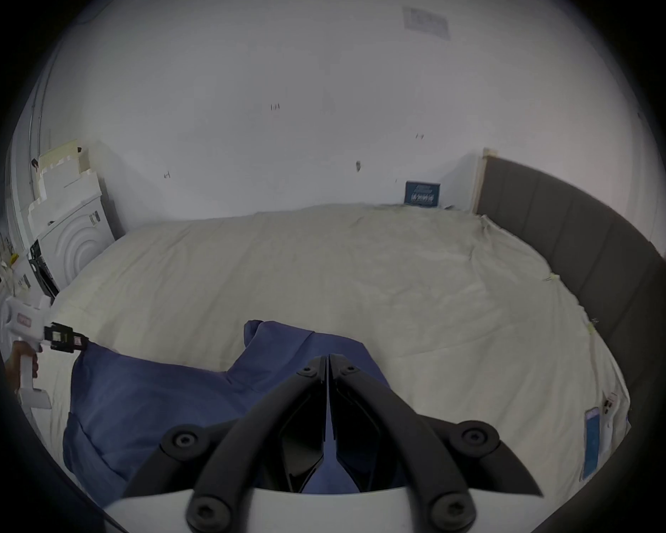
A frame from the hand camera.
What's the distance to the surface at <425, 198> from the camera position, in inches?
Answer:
About 34.0in
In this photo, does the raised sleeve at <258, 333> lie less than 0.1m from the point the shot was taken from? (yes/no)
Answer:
No
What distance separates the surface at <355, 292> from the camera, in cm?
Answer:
About 39.1cm
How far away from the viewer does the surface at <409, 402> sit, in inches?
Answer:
About 8.5in
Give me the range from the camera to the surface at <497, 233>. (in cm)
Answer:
About 54.4cm
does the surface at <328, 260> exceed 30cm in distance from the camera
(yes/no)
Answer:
Yes
